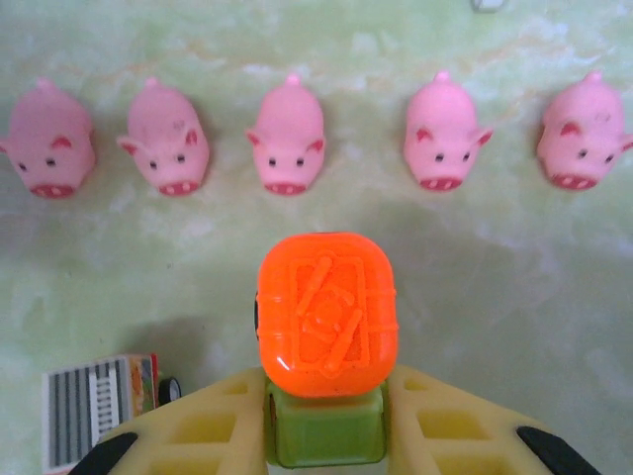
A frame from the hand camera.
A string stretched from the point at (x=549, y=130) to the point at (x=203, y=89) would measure 165 millimetres.
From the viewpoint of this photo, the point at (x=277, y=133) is 156 millimetres away.
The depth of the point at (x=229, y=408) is 71 millimetres.
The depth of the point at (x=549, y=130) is 170 millimetres.
